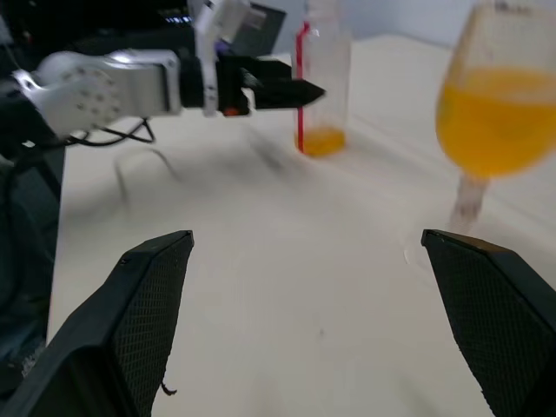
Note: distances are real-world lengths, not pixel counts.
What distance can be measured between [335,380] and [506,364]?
0.439 feet

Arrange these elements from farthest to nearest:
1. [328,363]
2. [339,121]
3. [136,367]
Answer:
1. [339,121]
2. [328,363]
3. [136,367]

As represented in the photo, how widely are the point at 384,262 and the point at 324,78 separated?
0.200 m

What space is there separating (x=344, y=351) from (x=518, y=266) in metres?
0.146

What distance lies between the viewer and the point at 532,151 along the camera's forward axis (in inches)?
6.95

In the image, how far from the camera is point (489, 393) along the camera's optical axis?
73mm

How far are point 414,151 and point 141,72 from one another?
0.934 feet

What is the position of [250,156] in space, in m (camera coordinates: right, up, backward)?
(-0.027, 0.060, -0.378)

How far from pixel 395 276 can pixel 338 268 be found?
4.0 cm

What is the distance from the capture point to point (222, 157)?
1.246ft

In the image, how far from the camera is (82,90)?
0.281 metres

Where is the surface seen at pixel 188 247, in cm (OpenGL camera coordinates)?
(-2.5, -1.0, -9.9)

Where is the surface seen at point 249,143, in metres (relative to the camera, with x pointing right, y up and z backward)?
(-0.030, 0.079, -0.401)

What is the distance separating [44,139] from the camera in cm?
28.7

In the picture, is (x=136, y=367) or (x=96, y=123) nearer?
(x=136, y=367)

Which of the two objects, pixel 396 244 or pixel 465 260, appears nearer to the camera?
pixel 465 260

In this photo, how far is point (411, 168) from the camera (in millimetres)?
345

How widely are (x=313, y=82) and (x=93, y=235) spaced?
25.5 centimetres

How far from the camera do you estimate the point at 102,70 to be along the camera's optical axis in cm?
28.3

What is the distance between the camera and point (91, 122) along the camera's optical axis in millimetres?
294

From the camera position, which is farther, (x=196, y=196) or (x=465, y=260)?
(x=196, y=196)

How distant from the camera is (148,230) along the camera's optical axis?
296 millimetres

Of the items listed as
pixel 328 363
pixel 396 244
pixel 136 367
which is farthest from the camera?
pixel 396 244
